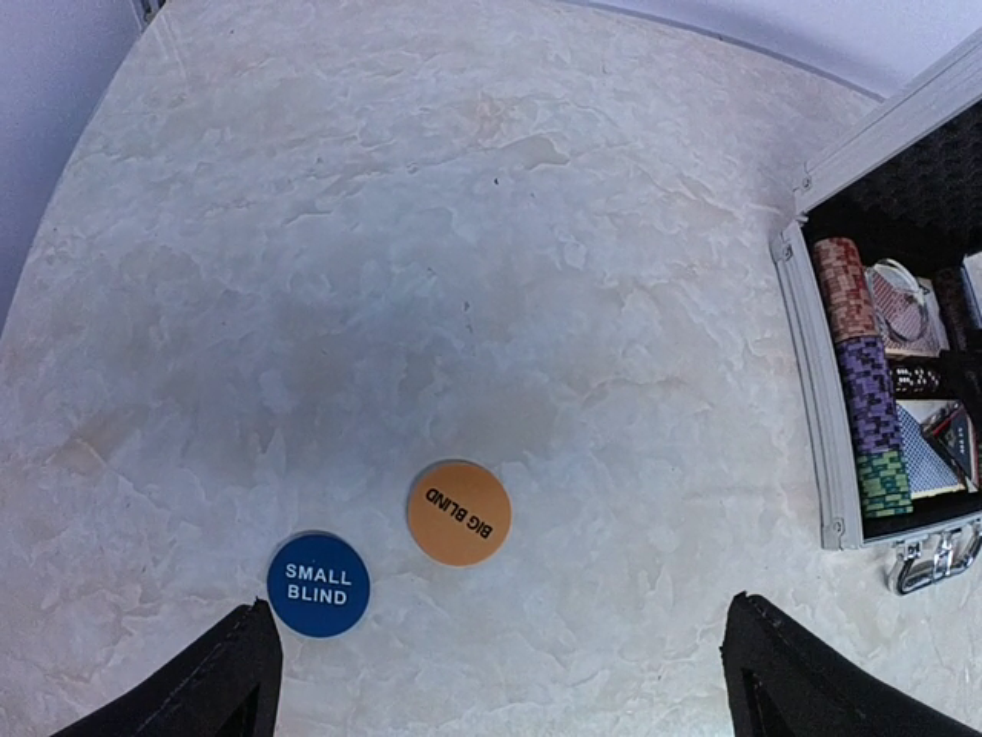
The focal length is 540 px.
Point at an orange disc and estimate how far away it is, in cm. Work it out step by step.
Location: (458, 502)
Opposite edges: (459, 462), (459, 565)
Apparent span = 565 - 462 = 103 px
Real span ≈ 4.9 cm
Distance = focal length × real span / apparent span = 540 × 4.9 / 103 = 25.7 cm
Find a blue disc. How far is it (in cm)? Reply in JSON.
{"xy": [318, 584], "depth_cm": 22.8}
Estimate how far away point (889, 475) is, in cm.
24.1
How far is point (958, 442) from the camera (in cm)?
27.0
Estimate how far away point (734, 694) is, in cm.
8.5
